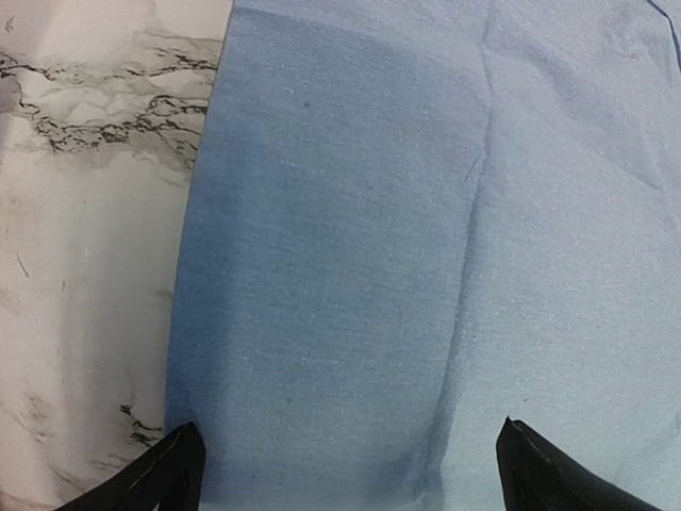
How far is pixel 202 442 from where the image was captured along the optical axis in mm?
95

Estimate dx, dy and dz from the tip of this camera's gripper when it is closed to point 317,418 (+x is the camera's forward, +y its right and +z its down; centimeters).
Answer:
(1.1, -1.0, -0.5)

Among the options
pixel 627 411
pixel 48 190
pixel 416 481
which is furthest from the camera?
pixel 627 411

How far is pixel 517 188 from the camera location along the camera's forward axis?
0.12m

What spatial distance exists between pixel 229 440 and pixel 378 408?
4.8 cm

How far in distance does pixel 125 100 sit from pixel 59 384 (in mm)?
90

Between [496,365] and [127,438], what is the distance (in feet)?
0.43

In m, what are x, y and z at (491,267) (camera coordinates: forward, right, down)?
(0.122, 0.052, 0.002)

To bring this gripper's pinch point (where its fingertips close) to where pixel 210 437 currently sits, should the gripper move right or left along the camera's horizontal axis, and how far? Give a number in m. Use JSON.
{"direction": "left", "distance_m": 0.043}

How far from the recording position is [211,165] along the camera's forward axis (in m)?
0.10

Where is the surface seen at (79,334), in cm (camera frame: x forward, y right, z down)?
(8.5, -8.0, 2.1)

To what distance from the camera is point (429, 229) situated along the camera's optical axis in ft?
0.38

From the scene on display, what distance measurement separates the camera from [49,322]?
8.2 cm

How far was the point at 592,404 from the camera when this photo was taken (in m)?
0.14

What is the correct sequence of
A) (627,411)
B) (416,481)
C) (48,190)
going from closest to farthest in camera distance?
(48,190) < (416,481) < (627,411)

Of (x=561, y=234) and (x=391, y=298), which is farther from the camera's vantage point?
(x=561, y=234)

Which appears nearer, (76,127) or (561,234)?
(76,127)

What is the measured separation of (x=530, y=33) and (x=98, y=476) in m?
0.24

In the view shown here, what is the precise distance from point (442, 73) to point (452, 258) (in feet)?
0.22

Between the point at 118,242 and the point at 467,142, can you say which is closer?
the point at 118,242

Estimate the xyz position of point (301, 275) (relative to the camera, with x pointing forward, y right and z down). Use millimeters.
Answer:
(104, -13, 4)

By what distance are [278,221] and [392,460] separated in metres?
0.09

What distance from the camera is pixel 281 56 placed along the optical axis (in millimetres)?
101

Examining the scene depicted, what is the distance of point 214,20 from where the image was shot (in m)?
0.09

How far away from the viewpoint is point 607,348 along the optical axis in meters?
0.15

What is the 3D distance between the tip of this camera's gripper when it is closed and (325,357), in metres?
0.03

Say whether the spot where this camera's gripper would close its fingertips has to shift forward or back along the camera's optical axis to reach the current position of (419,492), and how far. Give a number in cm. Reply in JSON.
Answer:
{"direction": "forward", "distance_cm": 2.4}
